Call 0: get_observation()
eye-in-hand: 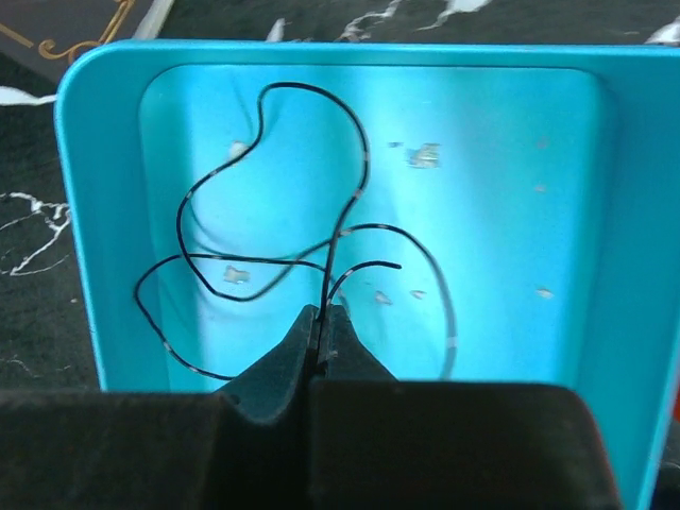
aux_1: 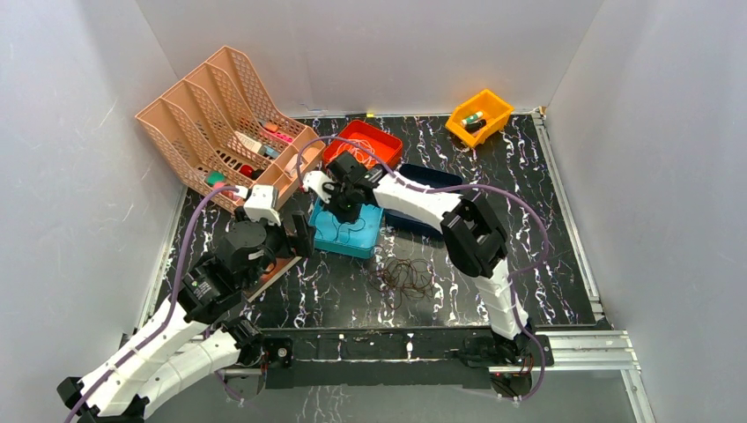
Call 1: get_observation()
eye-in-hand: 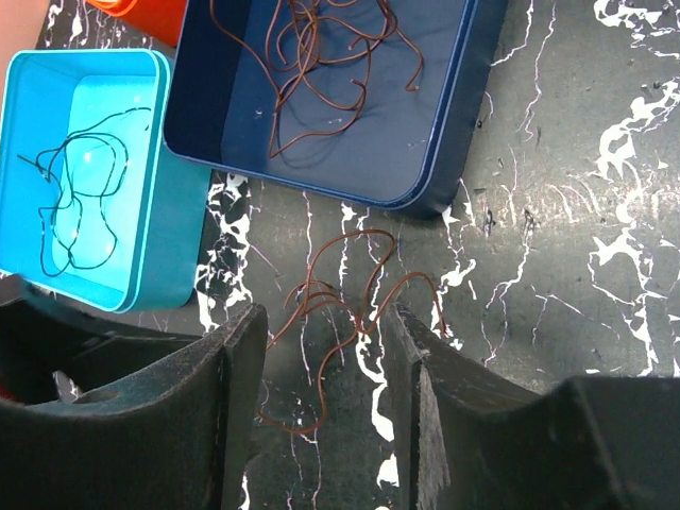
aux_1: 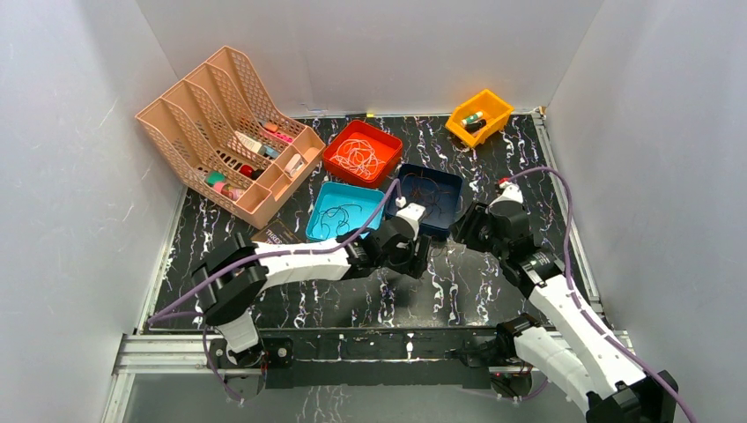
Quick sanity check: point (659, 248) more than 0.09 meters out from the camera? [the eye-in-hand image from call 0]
Yes
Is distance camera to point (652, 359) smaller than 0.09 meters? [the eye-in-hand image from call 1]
No
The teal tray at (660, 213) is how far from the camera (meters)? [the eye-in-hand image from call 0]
Approximately 0.149 meters.
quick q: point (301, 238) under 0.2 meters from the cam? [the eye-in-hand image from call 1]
No
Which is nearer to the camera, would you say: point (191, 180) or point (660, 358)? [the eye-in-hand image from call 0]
Pretty sure it's point (660, 358).
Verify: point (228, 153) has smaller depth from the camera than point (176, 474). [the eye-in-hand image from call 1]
No
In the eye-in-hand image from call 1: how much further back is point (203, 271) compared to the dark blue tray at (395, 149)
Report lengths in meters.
About 0.072 meters.
